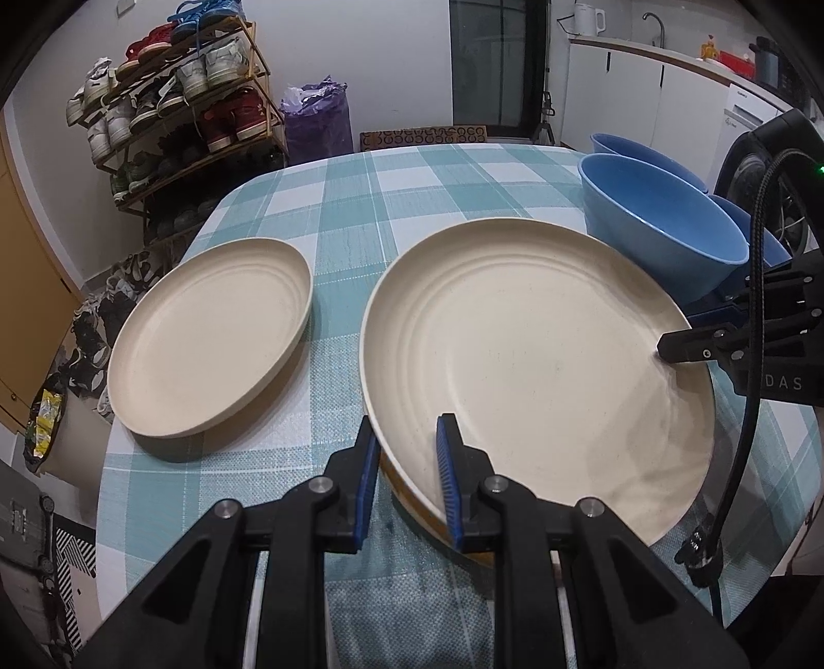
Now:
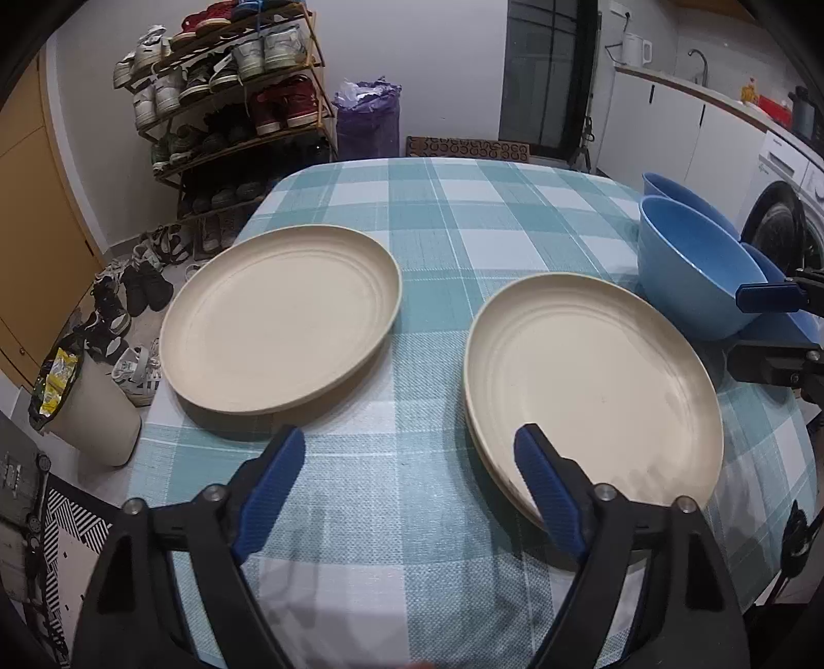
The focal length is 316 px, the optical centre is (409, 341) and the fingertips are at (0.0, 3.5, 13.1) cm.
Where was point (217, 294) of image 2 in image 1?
[157, 323]
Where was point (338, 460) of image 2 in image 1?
[258, 475]
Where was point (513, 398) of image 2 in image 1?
[436, 382]
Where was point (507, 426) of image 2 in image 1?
[429, 417]
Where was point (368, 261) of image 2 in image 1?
[292, 269]
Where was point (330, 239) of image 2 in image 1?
[258, 251]
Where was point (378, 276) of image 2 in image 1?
[299, 283]
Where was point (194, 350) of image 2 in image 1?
[139, 381]
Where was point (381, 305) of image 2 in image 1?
[299, 313]
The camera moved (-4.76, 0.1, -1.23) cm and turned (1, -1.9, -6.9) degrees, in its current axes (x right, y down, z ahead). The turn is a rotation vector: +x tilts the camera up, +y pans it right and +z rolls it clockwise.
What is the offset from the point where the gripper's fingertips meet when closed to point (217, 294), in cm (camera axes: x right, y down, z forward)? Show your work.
Same point in image 1: (157, 323)
Lens distortion: too large to triangulate
Estimated depth ≈ 24.1 cm
Right of the camera ≈ -17.1 cm
Down from the camera ≈ -4.2 cm
Offset = (right, down, depth) - fingertips = (-17.1, -4.2, 24.1) - (0.0, 3.5, 13.1) = (-17.1, -7.7, 11.0) cm
Between the fingers? no
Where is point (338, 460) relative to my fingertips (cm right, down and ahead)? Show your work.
Same point in image 1: (258, 475)
Lens distortion: too large to triangulate
Estimated depth ≈ 16.4 cm
Right of the camera ≈ -3.9 cm
Down from the camera ≈ 6.6 cm
Offset = (right, down, depth) - fingertips = (-3.9, 6.6, 16.4) - (0.0, 3.5, 13.1) = (-3.9, 3.1, 3.3) cm
Between the fingers? no
